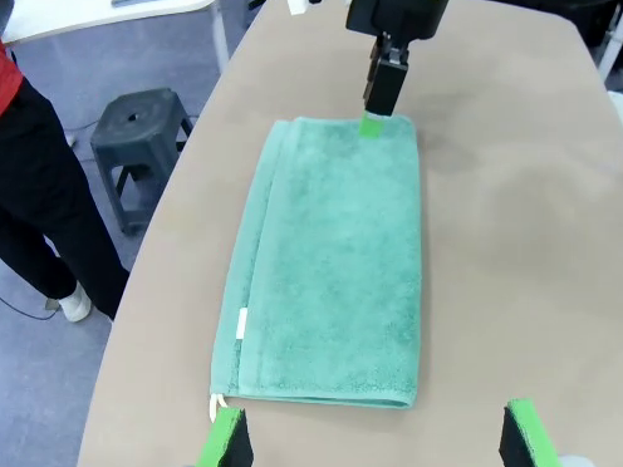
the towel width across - 189 mm
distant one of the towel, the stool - the stool
